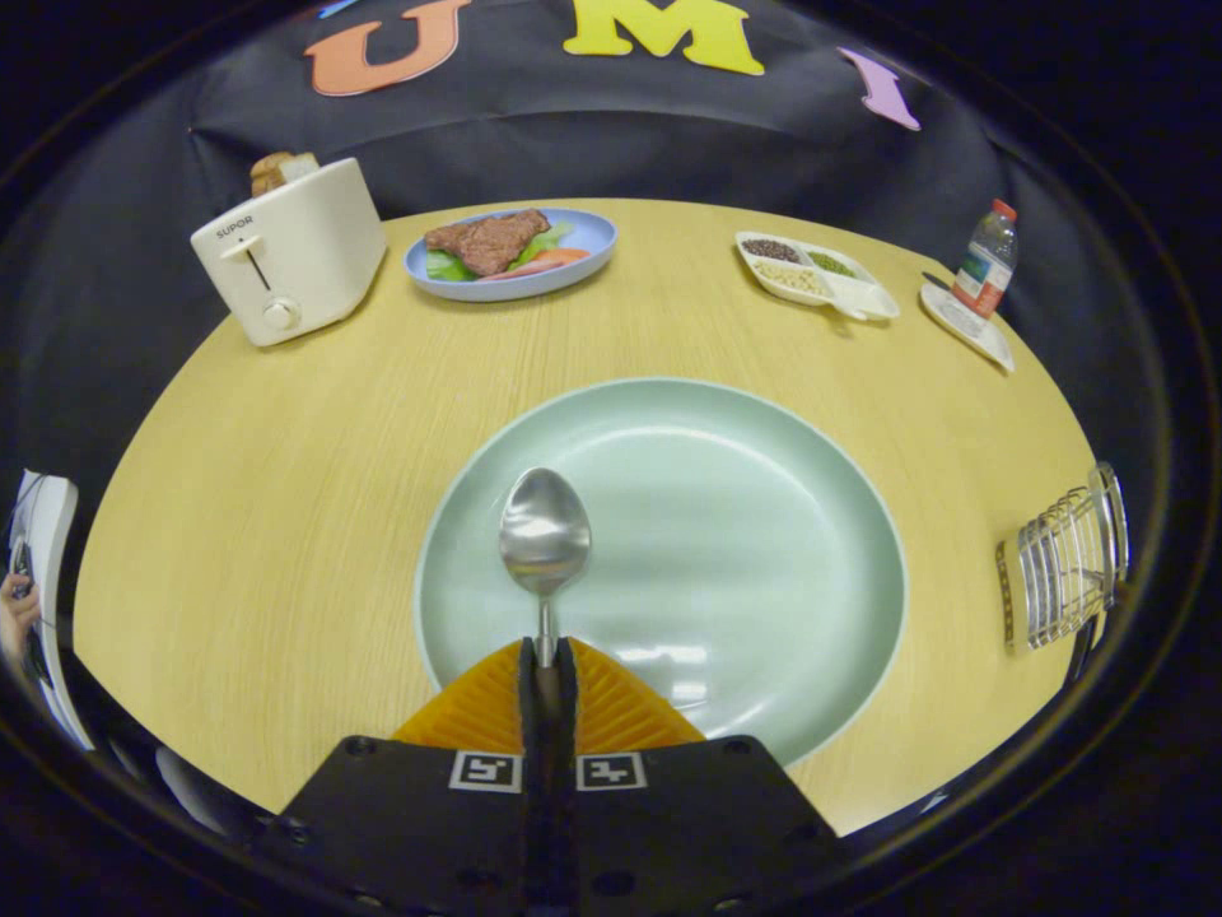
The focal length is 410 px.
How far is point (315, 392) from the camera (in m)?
0.258
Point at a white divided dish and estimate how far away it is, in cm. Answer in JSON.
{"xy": [815, 271], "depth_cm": 30.3}
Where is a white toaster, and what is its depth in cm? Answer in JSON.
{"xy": [290, 250], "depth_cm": 21.6}
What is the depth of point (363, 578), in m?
0.171
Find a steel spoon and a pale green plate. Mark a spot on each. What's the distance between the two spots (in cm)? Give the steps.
Steel spoon: pixel (544, 534), depth ~ 16.1 cm
Pale green plate: pixel (751, 562), depth ~ 16.5 cm
Offset in the image plane ~ 9.3 cm
Depth offset = 16.5 - 16.1 = 0.4 cm
Total distance = sqrt(offset in the image plane**2 + depth offset**2) = sqrt(9.3**2 + 0.4**2) = 9.3 cm
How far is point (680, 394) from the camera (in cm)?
20.3
